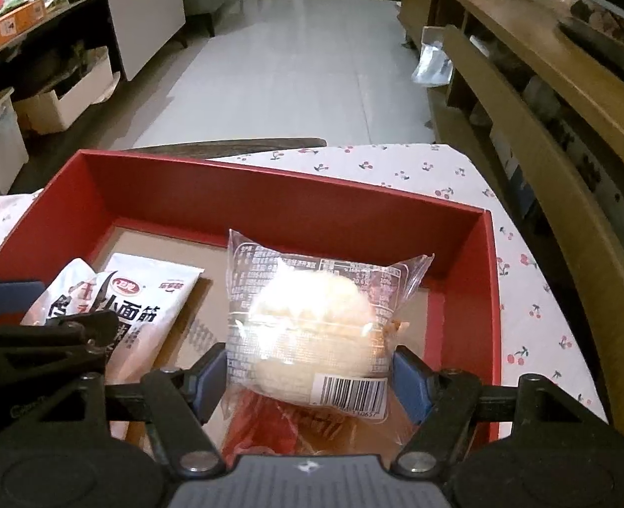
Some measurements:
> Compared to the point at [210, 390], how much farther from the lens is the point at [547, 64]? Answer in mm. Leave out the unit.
157
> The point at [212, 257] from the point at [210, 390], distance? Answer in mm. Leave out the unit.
157
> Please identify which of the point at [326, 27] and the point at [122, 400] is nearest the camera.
point at [122, 400]
